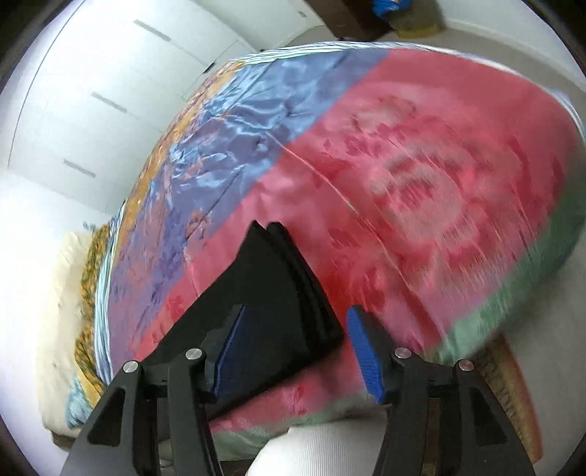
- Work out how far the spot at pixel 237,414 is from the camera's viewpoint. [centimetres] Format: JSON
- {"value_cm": 17.1}
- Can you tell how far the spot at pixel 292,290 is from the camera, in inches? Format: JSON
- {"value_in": 6.4}
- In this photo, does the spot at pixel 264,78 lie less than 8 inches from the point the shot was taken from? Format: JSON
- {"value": false}
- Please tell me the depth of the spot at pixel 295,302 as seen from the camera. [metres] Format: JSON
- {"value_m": 0.159}
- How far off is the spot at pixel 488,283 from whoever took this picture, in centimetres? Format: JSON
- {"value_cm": 8.7}
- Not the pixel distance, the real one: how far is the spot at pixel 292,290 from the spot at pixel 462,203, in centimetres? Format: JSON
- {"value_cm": 13.1}
